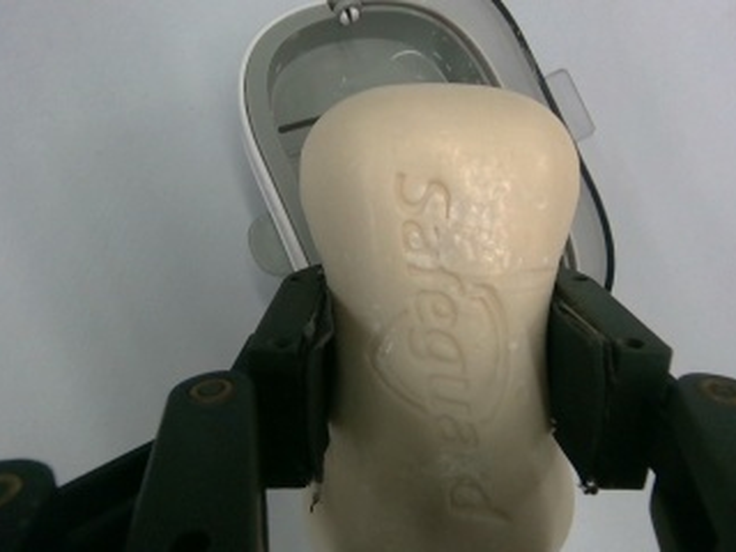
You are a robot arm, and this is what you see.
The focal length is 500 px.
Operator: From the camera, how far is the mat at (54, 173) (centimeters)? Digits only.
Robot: 19.0
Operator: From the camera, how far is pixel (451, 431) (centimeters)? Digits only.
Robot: 8.0
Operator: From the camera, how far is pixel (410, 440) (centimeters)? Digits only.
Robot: 8.1
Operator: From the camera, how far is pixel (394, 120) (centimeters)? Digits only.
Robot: 8.2
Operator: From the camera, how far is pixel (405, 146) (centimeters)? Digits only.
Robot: 8.0
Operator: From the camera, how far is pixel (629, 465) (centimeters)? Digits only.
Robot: 7.3
